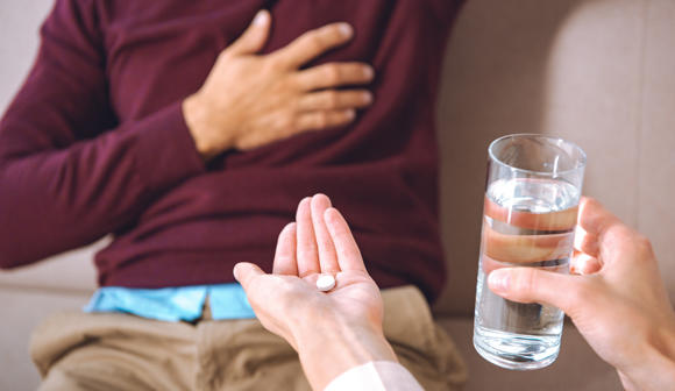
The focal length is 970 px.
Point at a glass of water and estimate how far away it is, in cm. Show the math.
Position in the image: (525, 241)
Endpoints: (511, 367), (539, 136)
Apparent span = √((539 − 511)² + (367 − 136)²) = 233 px
True span ≈ 14.5 cm
Distance = focal length × true span / apparent span = 970 × 14.5 / 233 = 60.4 cm
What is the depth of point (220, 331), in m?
0.780
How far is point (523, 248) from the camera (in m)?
0.594
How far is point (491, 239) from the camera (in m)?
0.608
